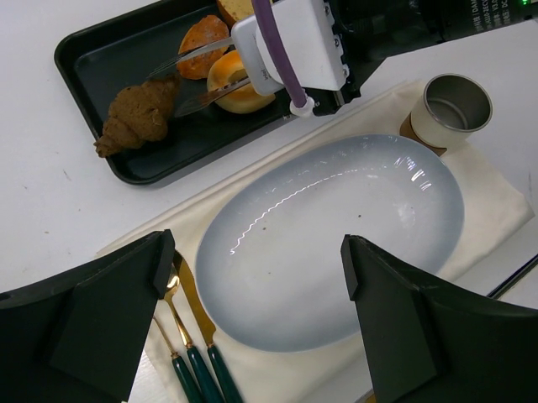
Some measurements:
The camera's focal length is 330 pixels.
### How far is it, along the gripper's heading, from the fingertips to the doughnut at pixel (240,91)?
27.4 cm ahead.

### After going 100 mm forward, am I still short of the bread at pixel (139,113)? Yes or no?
Yes

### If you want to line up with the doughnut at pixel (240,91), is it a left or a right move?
Hmm, left.

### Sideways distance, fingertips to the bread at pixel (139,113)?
Something like 13.6 cm to the left.

